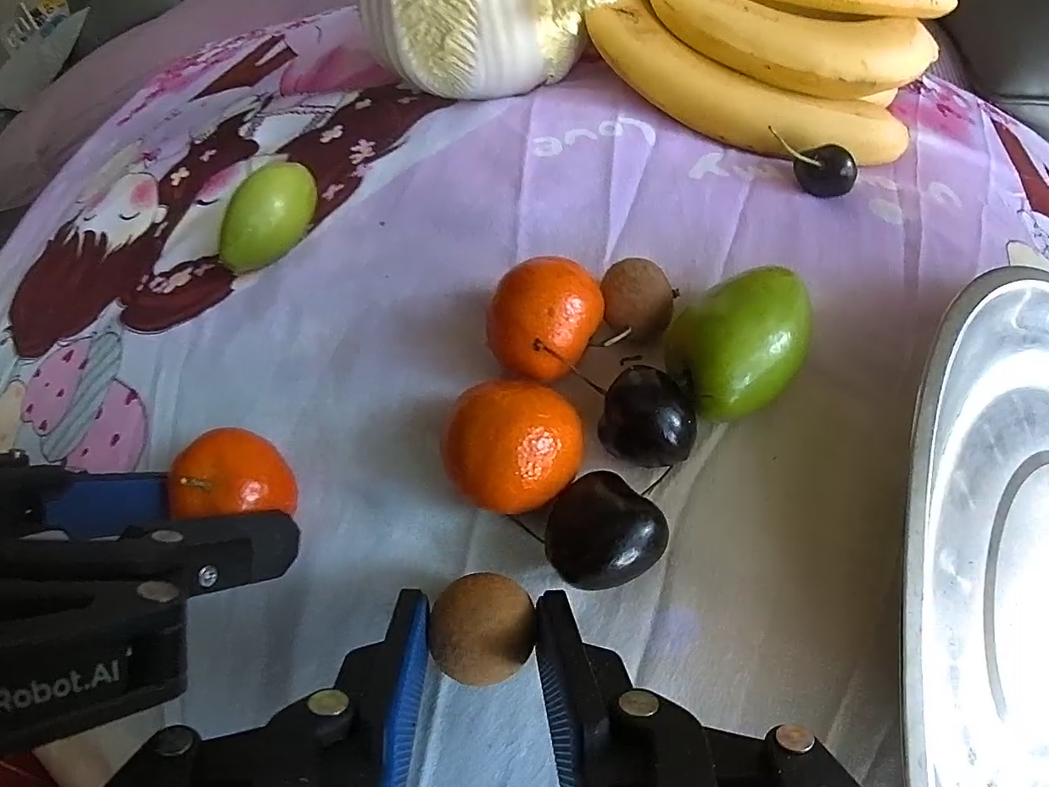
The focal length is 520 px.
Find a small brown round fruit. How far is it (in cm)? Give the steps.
Pixel: (482, 633)
Edges: (482, 572), (482, 687)
Apparent span = 687 - 572 = 115 px
Actual span ≈ 2.6 cm
Depth = focal length × actual span / apparent span = 520 × 2.6 / 115 = 11.8 cm
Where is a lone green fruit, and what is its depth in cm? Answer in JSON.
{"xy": [268, 215], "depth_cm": 18.1}
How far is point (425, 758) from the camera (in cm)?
12.2
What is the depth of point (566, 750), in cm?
7.8
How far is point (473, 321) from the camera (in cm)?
16.5
